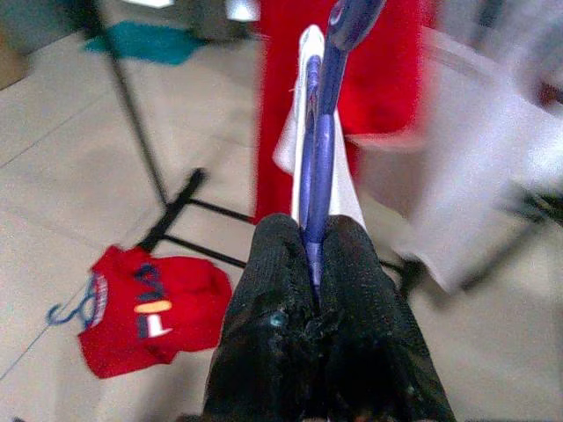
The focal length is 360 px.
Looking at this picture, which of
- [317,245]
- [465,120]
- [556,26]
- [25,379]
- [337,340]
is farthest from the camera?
[25,379]

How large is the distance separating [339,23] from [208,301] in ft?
2.65

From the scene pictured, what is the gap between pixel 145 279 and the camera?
0.85m

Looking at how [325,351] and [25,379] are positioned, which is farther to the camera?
[25,379]

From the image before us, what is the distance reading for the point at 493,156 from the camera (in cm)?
40.8

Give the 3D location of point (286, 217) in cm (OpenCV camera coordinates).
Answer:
(0.2, 0.2, 8.7)

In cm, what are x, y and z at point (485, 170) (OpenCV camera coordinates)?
(24.6, -5.0, 42.2)

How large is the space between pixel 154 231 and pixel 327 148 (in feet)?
3.03

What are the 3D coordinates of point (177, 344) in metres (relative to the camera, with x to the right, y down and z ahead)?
(-0.219, 0.286, 0.769)

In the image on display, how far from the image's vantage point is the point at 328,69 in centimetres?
7.4

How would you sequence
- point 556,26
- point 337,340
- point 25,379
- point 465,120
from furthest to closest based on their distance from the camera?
point 25,379, point 465,120, point 556,26, point 337,340

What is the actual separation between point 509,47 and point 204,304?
71.5 centimetres

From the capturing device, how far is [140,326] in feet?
2.55

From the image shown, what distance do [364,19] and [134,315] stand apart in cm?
84.7

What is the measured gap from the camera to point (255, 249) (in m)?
0.08

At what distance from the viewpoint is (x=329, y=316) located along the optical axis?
0.207 feet

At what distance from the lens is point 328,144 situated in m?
0.08

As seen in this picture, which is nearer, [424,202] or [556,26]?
[556,26]

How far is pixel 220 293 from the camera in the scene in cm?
83.0

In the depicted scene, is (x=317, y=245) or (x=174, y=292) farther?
(x=174, y=292)

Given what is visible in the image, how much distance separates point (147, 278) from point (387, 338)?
2.848 ft

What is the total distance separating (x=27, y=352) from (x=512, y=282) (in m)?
1.18

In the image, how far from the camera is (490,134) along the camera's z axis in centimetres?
39.9
